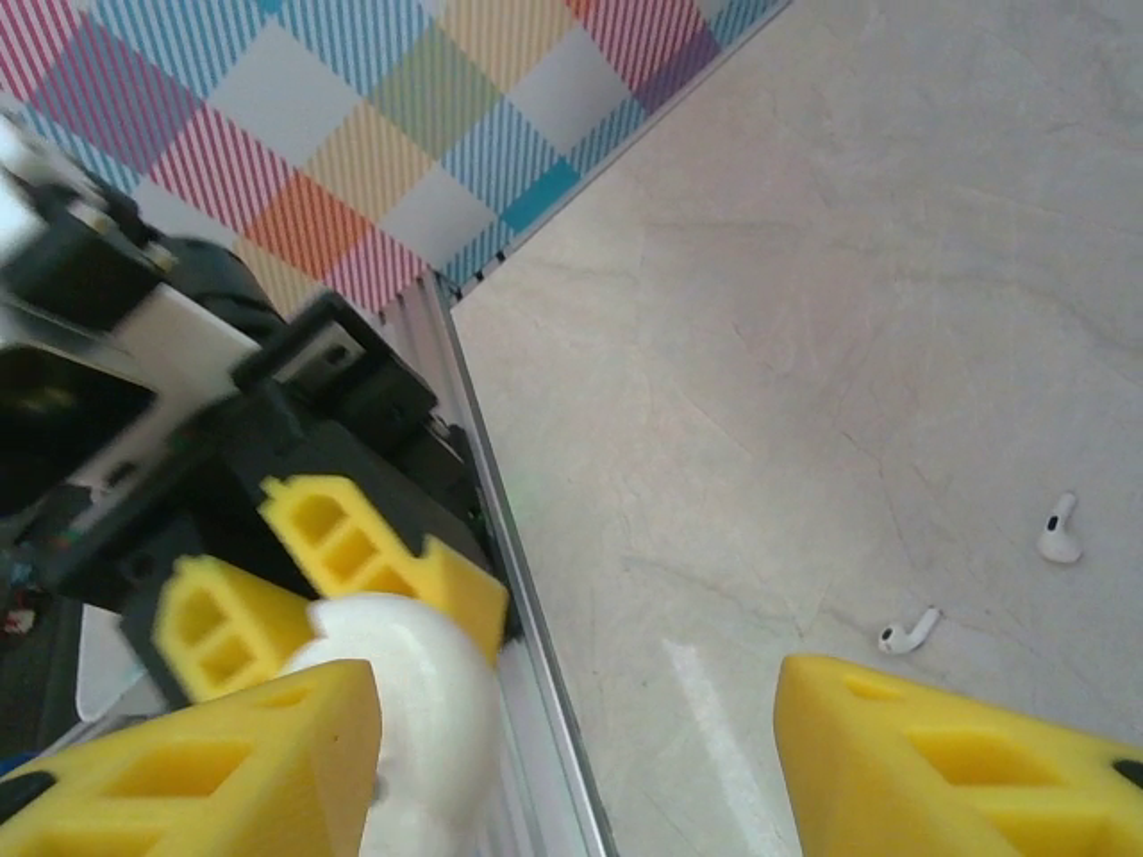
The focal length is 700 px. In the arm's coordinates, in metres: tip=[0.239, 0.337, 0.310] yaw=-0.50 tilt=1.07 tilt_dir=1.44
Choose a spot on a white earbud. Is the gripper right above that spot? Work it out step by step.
White earbud: pixel (895, 641)
Going straight down, the gripper lands at: (945, 771)
Gap right in the image ≈ -0.007 m
Gap up in the image ≈ 0.056 m
Image right, in the arm's axes = (cos(yaw), sin(yaw)) = (cos(-0.50), sin(-0.50)) = (0.878, -0.479)
Image up, in the arm's axes = (-sin(yaw), cos(yaw)) = (0.479, 0.878)
Move = gap right * image right + gap up * image up = -0.007 * (0.878, -0.479) + 0.056 * (0.479, 0.878) = (0.021, 0.053) m
Target = tip + move = (0.239, 0.337) + (0.021, 0.053) = (0.260, 0.390) m
Distance to move = sqrt(0.021^2 + 0.053^2) = 0.057 m
Lined up (within 0.02 m)? 0.057 >= 0.02, so no
